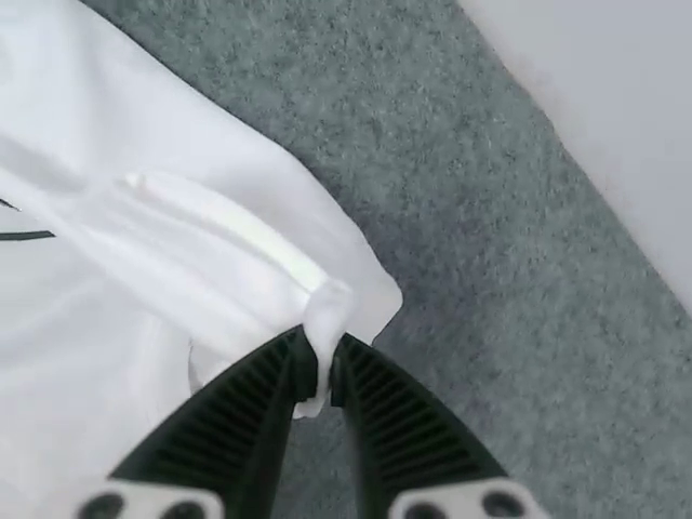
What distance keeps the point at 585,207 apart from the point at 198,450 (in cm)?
30.6

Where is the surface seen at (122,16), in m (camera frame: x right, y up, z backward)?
(-0.100, 0.104, -0.210)

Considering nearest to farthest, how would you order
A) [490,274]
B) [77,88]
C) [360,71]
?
1. [77,88]
2. [360,71]
3. [490,274]

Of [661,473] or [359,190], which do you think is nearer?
[359,190]

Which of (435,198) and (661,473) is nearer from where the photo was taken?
(435,198)

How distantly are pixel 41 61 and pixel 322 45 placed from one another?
0.12 m

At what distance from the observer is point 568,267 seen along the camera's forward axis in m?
0.32

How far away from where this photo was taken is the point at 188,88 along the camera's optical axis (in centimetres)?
21.6

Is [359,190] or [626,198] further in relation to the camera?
[626,198]

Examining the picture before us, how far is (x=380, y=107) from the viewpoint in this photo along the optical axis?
0.854ft

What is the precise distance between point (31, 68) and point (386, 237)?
17.1 cm

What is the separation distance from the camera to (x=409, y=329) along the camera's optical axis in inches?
10.68

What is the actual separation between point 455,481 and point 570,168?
0.28m

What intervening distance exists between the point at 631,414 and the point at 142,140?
1.169 feet

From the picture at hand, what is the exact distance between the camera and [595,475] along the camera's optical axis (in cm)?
33.4

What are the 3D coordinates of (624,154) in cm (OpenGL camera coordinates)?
(16.9, 6.7, -30.9)

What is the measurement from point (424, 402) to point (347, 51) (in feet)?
0.67

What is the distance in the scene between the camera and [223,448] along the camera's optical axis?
8.8 centimetres

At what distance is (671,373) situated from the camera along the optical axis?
363mm

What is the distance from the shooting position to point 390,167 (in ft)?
0.87

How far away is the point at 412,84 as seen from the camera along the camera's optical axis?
26.8cm

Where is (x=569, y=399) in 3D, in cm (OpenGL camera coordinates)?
(14.0, -9.2, -32.2)

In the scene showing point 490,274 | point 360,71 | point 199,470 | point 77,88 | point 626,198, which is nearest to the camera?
point 199,470
